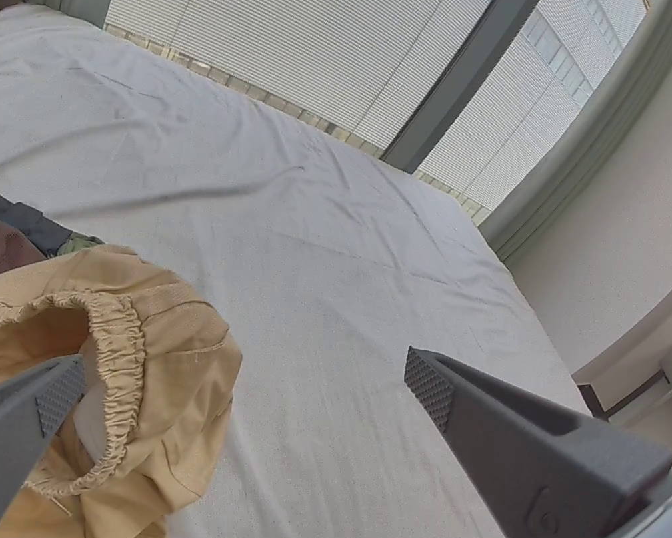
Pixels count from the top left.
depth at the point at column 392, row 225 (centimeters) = 98
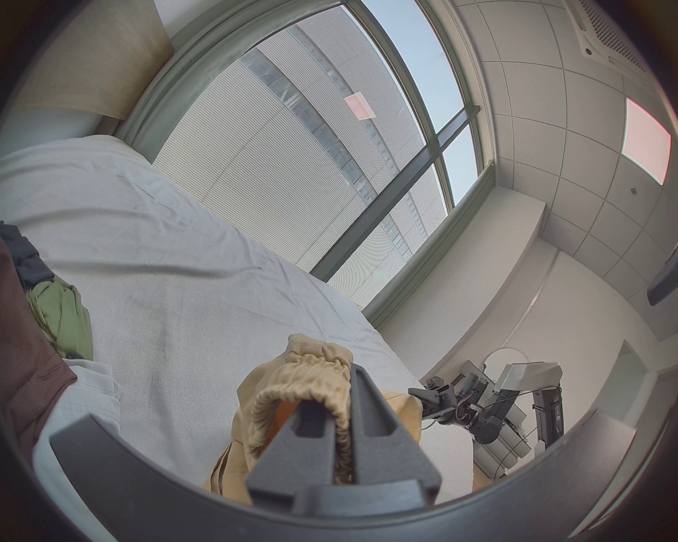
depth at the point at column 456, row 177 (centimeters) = 178
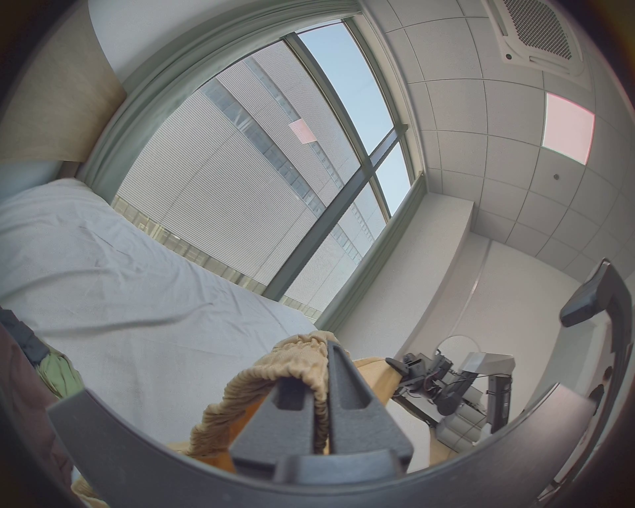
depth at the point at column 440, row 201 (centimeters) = 222
